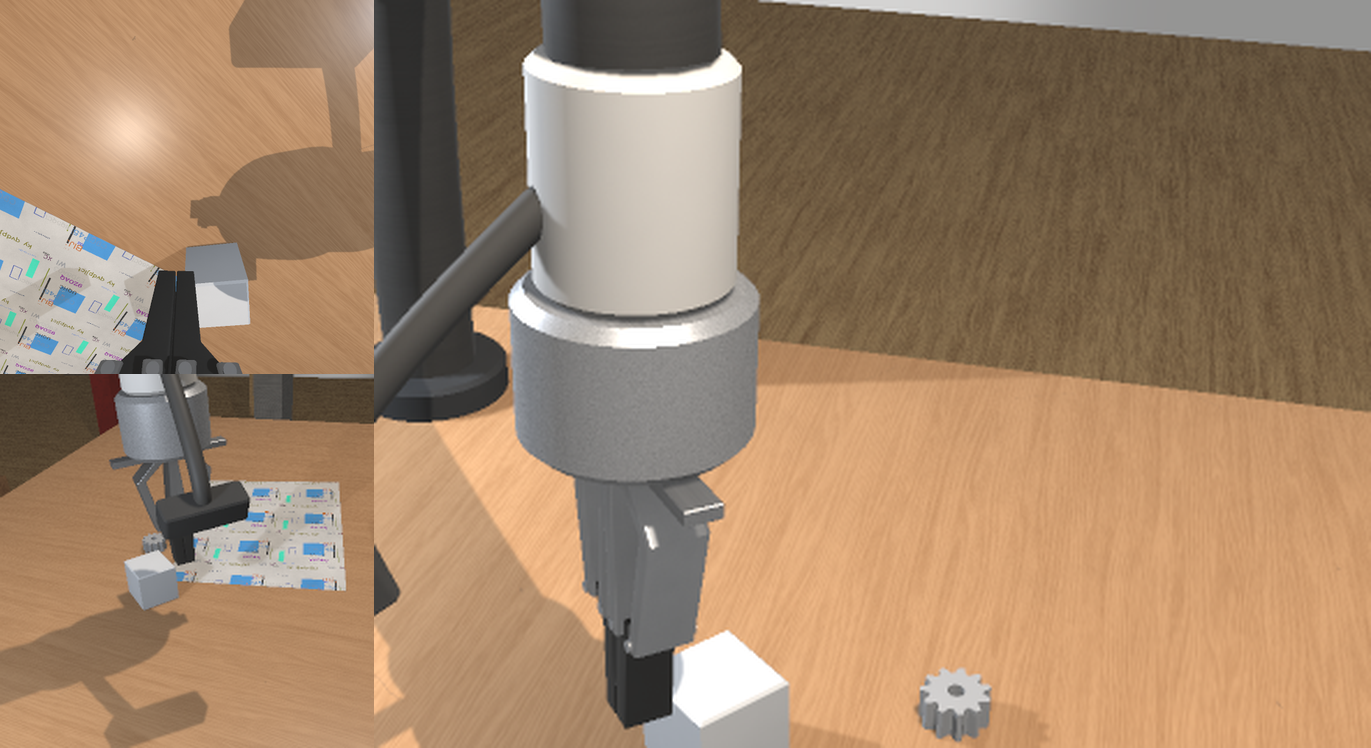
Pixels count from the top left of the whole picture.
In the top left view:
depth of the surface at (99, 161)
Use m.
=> About 0.165m.
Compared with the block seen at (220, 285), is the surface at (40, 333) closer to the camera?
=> No.
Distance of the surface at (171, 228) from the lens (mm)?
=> About 186mm.
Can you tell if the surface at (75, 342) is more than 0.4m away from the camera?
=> No.
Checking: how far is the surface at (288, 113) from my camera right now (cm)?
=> About 14.9cm.
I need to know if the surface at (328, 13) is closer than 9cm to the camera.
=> No.
